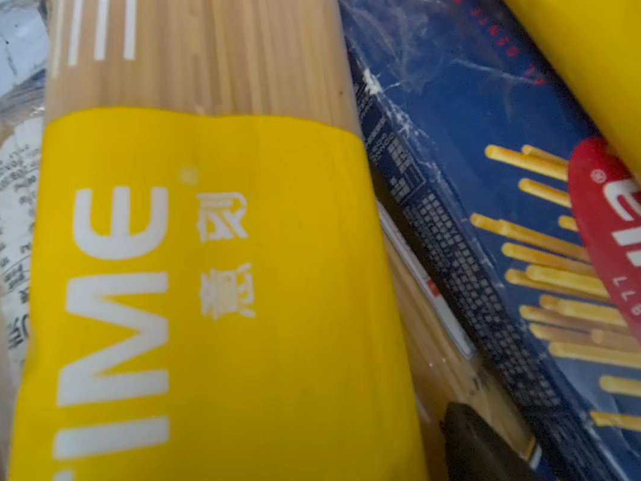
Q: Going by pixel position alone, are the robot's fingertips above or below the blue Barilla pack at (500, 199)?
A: The robot's fingertips appear below the blue Barilla pack at (500, 199) in the photo.
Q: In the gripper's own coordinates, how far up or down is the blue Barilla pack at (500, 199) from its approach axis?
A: It's 4.2 cm up in the gripper's frame.
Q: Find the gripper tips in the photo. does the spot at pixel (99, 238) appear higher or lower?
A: The spot at pixel (99, 238) is higher in the photo.
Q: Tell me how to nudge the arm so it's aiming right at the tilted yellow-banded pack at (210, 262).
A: Correction is 1.3 cm left and 4.9 cm up.
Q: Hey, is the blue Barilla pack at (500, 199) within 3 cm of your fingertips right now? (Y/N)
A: N.
